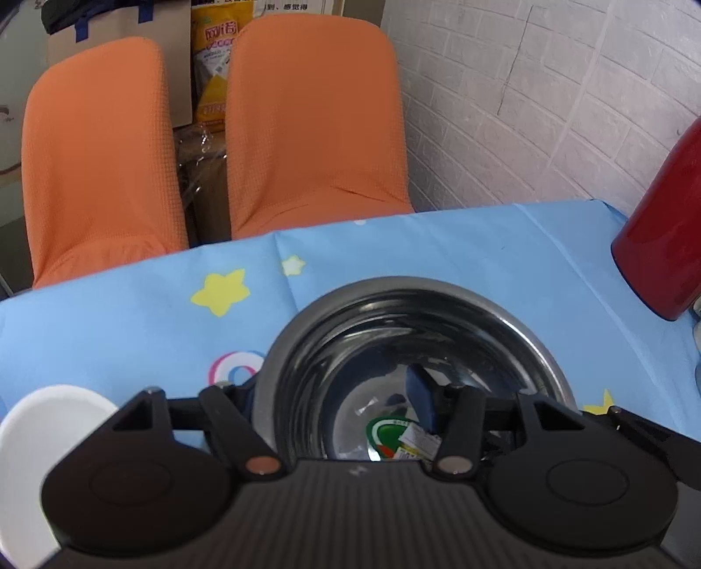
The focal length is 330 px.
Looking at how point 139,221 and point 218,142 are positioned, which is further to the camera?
point 218,142

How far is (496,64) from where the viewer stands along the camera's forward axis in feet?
1.663

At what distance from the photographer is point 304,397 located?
133 mm

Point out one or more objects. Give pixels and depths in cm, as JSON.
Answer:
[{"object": "blue worktop", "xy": [460, 245], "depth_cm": 26.1}]

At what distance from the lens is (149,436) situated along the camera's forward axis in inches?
2.43

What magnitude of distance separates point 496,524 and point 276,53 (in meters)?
0.674

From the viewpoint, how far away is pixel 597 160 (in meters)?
0.390

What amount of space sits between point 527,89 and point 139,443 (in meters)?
0.682

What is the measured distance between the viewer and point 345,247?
238mm

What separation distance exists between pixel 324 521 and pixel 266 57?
65.7 centimetres

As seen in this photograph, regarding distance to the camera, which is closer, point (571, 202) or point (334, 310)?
point (334, 310)

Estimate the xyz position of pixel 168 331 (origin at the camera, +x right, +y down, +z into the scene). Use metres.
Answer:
(-0.116, 0.024, 0.170)

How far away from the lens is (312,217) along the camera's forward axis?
64.9 cm

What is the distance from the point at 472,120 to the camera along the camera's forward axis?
627mm

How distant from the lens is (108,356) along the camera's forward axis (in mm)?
150

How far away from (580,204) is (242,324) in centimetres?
44.8

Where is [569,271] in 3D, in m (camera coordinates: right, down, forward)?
(0.199, -0.019, 0.270)

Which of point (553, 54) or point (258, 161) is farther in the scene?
point (258, 161)
